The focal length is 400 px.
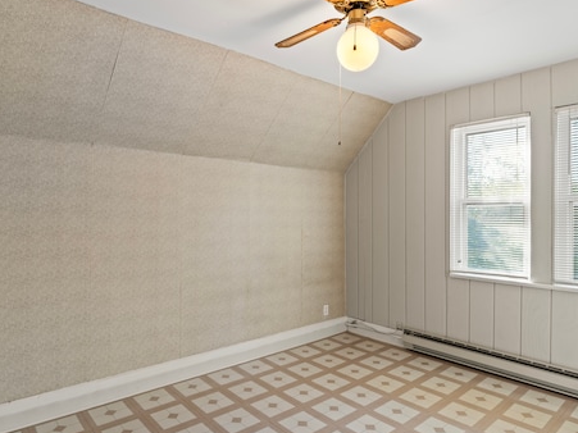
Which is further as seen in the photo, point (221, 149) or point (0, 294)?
point (221, 149)

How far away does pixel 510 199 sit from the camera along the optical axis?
3.54m

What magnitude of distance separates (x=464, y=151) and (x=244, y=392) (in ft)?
9.72

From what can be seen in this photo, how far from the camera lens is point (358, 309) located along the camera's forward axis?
4.72 meters

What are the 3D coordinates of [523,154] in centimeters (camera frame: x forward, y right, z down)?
(347, 199, -52)

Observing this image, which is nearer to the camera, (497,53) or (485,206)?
(497,53)

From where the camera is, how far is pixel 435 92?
3.97 meters

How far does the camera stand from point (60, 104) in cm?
265

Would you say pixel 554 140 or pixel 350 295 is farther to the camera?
pixel 350 295

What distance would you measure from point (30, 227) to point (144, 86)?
4.12 ft

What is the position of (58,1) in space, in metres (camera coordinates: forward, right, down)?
(2.22, -1.27, -1.17)

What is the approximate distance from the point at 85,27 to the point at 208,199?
5.53 ft

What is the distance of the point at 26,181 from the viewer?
2698mm

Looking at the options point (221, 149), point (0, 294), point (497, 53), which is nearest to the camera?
point (0, 294)

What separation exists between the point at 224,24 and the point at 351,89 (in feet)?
5.32

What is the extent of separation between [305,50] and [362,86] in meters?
1.00

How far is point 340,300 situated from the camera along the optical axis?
191 inches

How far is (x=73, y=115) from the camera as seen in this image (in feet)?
9.05

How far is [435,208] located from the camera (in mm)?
4000

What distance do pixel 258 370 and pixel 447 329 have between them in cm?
187

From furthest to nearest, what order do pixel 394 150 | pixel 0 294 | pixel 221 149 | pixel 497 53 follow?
pixel 394 150
pixel 221 149
pixel 497 53
pixel 0 294

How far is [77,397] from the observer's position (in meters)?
2.80

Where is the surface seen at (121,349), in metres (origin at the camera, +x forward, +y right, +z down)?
(3.09, -1.33, 1.05)
